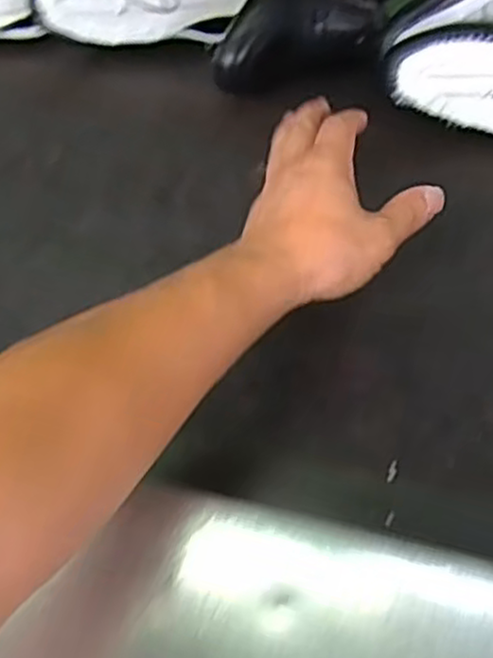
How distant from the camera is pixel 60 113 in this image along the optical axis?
63.8 cm

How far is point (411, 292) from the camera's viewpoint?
1.647 feet

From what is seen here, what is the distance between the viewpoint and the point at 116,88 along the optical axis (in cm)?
65.4

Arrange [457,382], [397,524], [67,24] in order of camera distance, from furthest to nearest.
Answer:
[67,24] → [457,382] → [397,524]

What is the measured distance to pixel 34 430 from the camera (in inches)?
10.68

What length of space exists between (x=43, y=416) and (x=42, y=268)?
0.27 metres

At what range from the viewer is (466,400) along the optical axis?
457mm

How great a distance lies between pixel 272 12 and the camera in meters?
0.60

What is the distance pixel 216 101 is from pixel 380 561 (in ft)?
1.39

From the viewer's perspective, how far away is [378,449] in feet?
1.45

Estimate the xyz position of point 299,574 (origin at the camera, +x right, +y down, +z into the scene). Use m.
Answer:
(0.026, 0.120, 0.359)

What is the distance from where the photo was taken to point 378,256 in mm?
398

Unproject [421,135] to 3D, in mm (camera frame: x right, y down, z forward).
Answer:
(139, -153, 571)

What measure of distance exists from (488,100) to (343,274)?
0.28 meters

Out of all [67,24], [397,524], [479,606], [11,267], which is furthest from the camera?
[67,24]

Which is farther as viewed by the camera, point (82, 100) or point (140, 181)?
point (82, 100)

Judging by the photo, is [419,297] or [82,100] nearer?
[419,297]

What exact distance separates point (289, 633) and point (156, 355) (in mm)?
146

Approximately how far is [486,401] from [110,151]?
14.13 inches

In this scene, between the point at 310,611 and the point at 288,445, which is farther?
the point at 288,445

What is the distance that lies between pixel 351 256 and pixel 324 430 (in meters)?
0.12

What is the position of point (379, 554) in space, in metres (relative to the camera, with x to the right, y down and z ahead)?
(0.067, 0.114, 0.366)

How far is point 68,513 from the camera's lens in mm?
275
